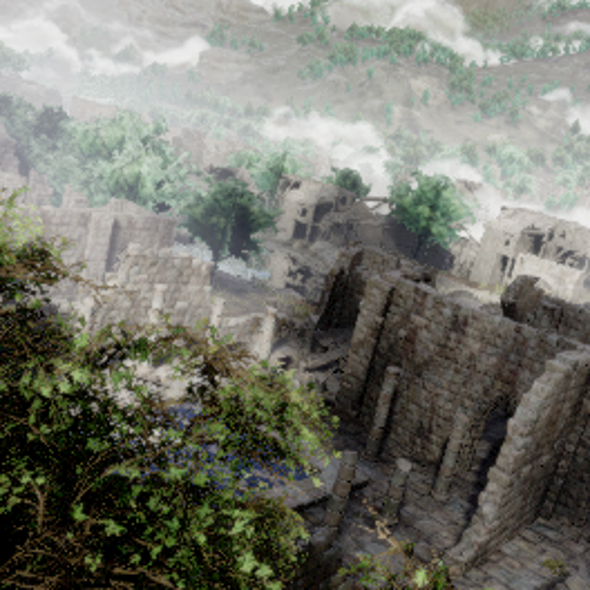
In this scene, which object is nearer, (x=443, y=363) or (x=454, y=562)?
(x=454, y=562)

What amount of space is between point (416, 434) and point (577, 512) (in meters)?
7.66

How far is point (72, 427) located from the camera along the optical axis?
702cm

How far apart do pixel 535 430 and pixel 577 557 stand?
5.55 m

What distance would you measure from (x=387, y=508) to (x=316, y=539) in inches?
384

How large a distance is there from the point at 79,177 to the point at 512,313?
1632 inches

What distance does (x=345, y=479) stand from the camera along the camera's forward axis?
68.8 feet

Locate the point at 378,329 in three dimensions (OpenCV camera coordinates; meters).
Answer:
(3.91, 1.63, 31.74)

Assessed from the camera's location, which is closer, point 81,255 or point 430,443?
point 430,443

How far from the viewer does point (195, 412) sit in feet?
101

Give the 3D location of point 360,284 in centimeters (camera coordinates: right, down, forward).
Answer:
(439, -52, 4484)

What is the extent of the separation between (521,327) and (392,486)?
8526mm

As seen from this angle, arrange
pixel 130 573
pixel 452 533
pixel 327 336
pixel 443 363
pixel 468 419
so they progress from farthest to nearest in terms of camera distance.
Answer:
pixel 327 336, pixel 443 363, pixel 468 419, pixel 452 533, pixel 130 573

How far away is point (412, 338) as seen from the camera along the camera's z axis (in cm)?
3095

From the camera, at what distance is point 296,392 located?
6.46 meters

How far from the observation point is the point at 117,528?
5.60 m

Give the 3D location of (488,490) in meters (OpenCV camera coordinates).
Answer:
(6.43, 6.49, 22.72)

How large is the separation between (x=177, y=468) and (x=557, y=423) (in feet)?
68.8

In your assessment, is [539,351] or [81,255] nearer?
[539,351]

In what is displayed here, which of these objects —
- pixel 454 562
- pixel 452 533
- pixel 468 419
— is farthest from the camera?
pixel 468 419

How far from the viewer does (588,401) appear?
82.9ft

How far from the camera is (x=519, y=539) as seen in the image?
81.1 ft

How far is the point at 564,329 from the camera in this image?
35829 mm
